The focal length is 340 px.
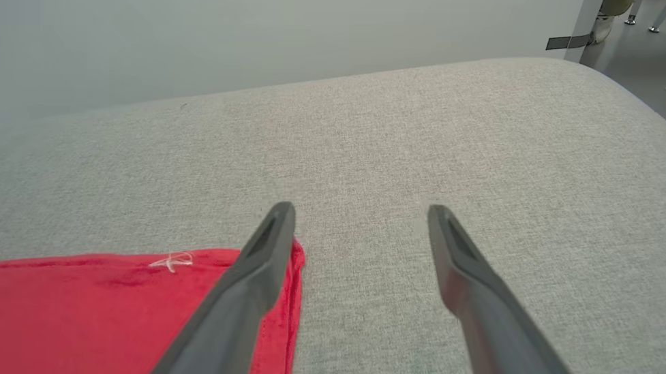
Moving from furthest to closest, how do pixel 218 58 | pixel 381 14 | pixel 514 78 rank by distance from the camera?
pixel 218 58, pixel 381 14, pixel 514 78

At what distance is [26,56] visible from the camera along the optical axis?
1.897ft

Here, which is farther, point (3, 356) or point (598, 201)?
point (598, 201)

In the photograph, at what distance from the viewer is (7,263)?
8.71 inches

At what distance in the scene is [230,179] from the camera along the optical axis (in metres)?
0.261

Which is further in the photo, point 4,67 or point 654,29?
point 654,29

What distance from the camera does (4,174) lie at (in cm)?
30.8

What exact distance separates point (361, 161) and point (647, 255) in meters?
0.186

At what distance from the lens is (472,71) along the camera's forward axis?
0.358m

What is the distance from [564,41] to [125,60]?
73.6 cm

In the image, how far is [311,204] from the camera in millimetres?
233

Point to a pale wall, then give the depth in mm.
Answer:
(253,7), 501 mm

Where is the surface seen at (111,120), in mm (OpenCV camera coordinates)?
(-236, -71, 363)

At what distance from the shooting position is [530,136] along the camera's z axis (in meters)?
0.261

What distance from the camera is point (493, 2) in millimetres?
480

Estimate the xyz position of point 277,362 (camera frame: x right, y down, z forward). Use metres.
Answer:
(-0.026, 0.084, 0.162)

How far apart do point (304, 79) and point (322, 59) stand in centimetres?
4.9

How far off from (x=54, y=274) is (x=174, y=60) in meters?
0.460
